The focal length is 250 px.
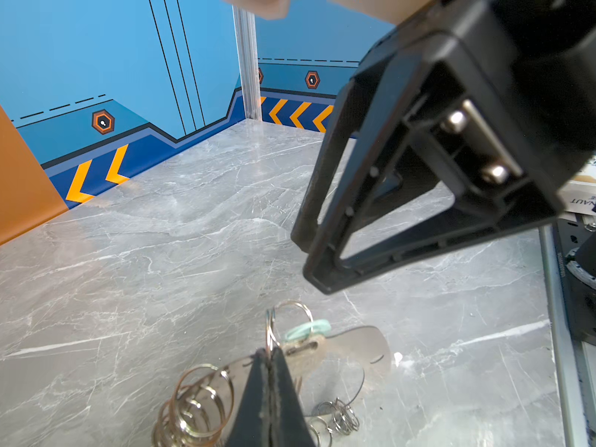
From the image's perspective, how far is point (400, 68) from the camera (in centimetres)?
8.2

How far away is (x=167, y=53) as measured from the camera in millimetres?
556

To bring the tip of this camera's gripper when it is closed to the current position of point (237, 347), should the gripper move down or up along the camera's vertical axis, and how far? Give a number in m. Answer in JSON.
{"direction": "down", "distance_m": 0.075}

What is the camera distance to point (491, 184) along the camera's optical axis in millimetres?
87

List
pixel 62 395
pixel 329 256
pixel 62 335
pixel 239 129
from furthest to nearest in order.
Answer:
pixel 239 129
pixel 62 335
pixel 62 395
pixel 329 256

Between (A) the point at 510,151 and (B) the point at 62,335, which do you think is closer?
(A) the point at 510,151

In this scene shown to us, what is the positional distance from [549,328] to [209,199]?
1.595ft

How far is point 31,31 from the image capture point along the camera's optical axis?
35.4cm

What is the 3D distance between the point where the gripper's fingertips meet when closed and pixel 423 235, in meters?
0.07

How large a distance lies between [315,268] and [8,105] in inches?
22.79

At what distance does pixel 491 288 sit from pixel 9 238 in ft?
2.50

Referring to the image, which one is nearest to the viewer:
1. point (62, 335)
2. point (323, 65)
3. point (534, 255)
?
point (62, 335)

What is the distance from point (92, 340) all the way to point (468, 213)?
360mm

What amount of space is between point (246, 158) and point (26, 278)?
43.7cm

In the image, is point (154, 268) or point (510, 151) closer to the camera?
point (510, 151)

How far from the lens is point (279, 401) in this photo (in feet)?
0.23

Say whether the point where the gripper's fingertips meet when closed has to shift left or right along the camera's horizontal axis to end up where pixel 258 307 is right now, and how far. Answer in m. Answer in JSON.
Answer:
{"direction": "left", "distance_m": 0.039}

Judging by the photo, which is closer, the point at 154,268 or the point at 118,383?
the point at 118,383

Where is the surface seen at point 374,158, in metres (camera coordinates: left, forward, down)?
(-0.023, 0.082, -0.019)

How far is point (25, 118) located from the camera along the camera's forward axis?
378 millimetres

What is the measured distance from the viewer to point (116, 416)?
214 mm

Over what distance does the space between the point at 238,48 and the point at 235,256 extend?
26.01 inches

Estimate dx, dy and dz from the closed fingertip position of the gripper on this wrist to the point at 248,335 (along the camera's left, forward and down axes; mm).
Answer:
(46, 179, 67)

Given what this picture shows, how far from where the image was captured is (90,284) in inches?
12.48

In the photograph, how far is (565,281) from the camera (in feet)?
1.09

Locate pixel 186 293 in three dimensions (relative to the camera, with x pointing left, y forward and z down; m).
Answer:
(0.145, 0.311, 0.085)

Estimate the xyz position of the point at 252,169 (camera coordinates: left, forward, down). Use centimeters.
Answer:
(10.4, 54.8, -11.3)
